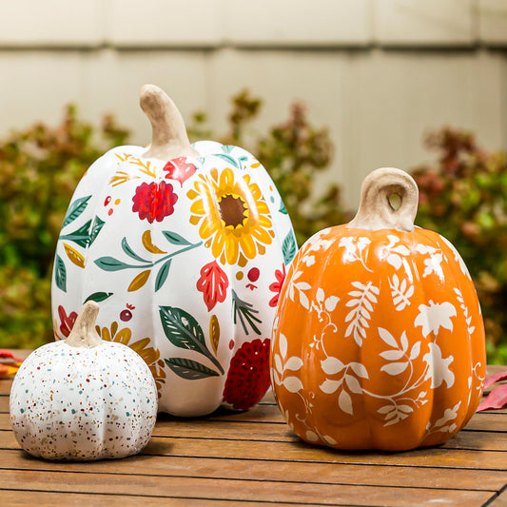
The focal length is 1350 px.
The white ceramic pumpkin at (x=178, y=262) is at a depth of 1.4 metres.
